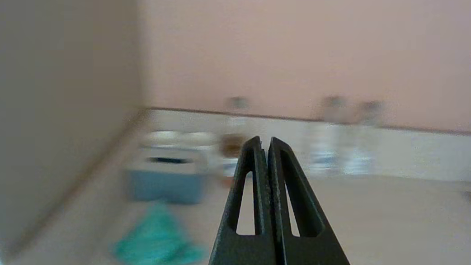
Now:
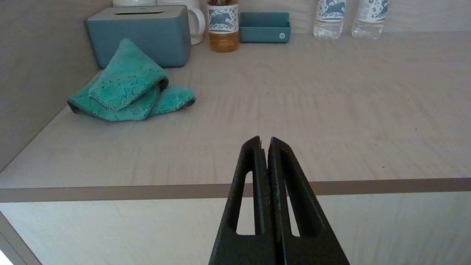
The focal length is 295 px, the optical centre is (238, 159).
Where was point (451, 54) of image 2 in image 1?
[413, 211]
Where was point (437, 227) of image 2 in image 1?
out of view
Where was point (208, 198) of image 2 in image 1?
out of view
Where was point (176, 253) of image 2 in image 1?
out of view
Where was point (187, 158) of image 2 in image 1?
out of view
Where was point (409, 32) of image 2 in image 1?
[385, 176]
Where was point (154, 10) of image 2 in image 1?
[179, 156]
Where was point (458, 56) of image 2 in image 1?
[418, 214]
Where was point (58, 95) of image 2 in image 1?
[101, 239]
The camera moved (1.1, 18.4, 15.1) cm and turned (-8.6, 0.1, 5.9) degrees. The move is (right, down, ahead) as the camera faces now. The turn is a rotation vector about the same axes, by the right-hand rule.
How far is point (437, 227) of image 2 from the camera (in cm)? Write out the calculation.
In image 1: out of view, so can't triangulate
Estimated depth ≈ 33.8 cm
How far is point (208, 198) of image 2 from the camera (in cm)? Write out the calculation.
In image 1: out of view, so can't triangulate
Estimated depth ≈ 30.3 cm
